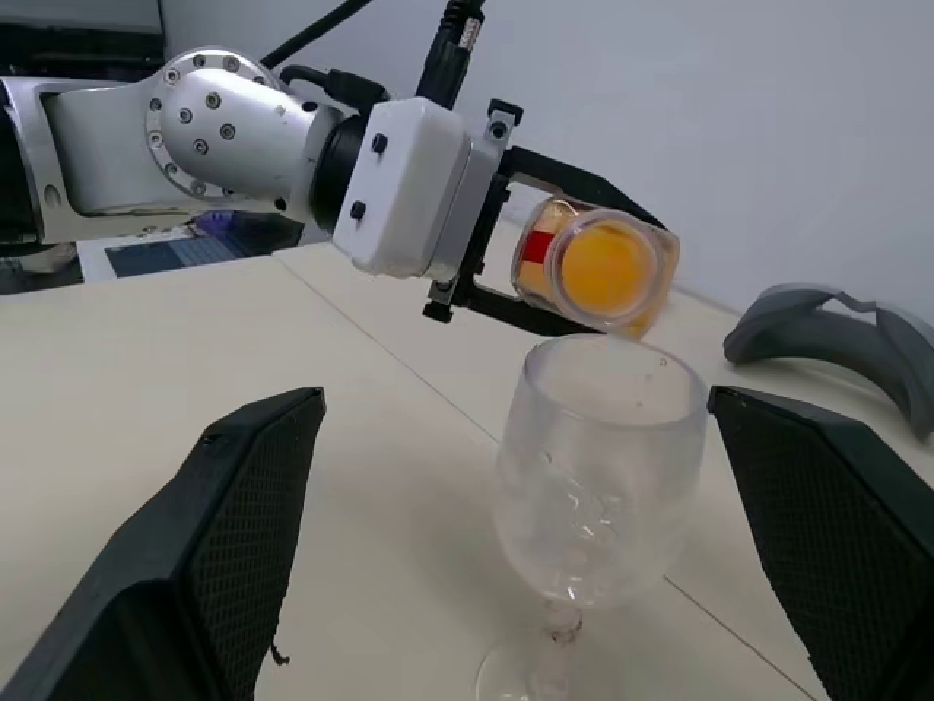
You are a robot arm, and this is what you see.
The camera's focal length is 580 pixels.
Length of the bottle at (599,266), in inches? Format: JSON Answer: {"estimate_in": 2.1}
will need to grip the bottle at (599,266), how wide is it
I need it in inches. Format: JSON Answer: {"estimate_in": 1.5}
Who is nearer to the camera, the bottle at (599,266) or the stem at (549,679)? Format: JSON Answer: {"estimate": "bottle"}
